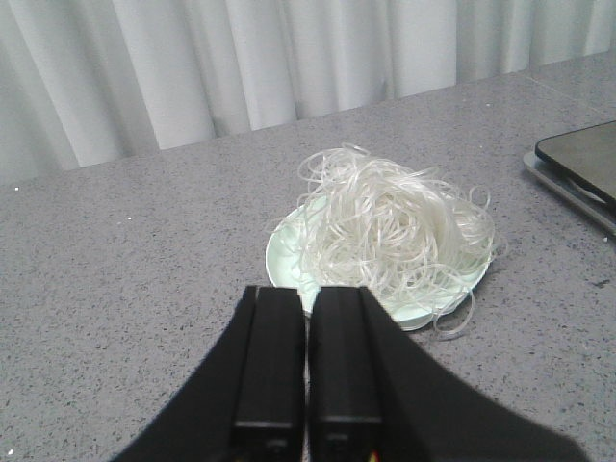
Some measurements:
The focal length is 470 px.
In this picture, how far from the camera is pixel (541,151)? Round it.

44 centimetres

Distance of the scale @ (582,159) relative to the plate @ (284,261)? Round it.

27 centimetres

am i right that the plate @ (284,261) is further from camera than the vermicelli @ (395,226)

Yes

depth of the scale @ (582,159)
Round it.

42 centimetres

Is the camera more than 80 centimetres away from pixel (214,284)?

No

